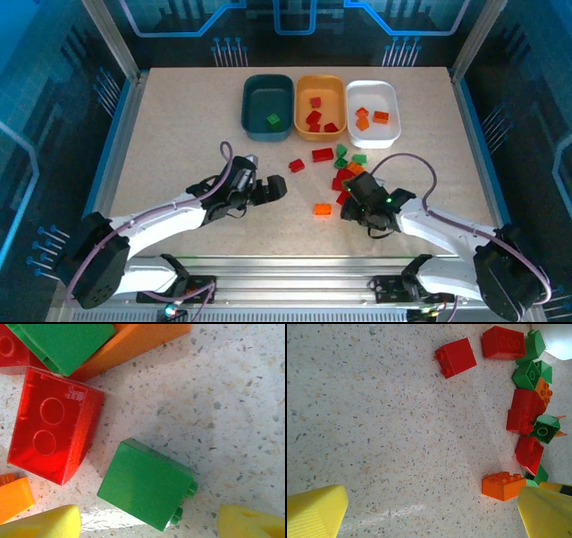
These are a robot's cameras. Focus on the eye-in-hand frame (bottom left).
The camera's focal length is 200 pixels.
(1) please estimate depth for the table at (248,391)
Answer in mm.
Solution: 98 millimeters from the camera.
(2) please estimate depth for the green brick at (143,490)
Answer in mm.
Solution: 97 millimeters from the camera.
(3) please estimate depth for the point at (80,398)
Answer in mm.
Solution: 89 millimeters from the camera.
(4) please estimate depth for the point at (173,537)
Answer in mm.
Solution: 111 millimeters from the camera.
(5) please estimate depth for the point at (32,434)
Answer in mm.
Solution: 97 millimeters from the camera.
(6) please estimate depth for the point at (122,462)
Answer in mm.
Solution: 98 millimeters from the camera.
